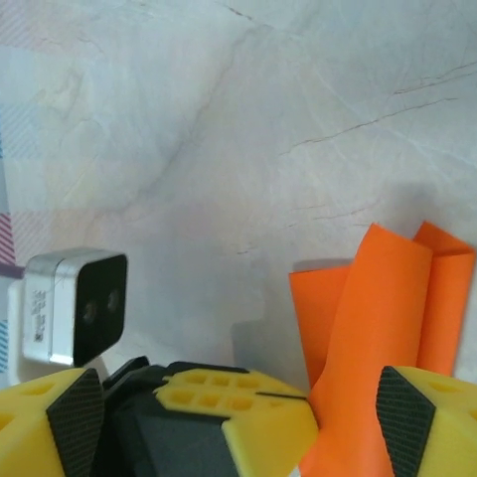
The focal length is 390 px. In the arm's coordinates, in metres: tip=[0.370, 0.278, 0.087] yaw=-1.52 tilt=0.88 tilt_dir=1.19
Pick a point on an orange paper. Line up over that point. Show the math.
Orange paper: pixel (391, 308)
Spot straight below the gripper: (363, 328)
Error right in the picture ≈ 0.008 m
Error up in the picture ≈ 0.009 m
Picture right, in the arm's axes = (cos(yaw), sin(yaw)) = (cos(-1.52), sin(-1.52)) = (0.051, -0.999)
Picture up, in the arm's axes = (-sin(yaw), cos(yaw)) = (0.999, 0.051)
Move = error right · picture right + error up · picture up = 0.008 · (0.051, -0.999) + 0.009 · (0.999, 0.051) = (0.009, -0.008) m
Goal = tip + move = (0.370, 0.278) + (0.009, -0.008) = (0.379, 0.270) m
Length of the move = √(0.009² + (-0.008)²) = 0.012 m
Lined up already (within 0.02 m)? 0.012 < 0.02, so yes
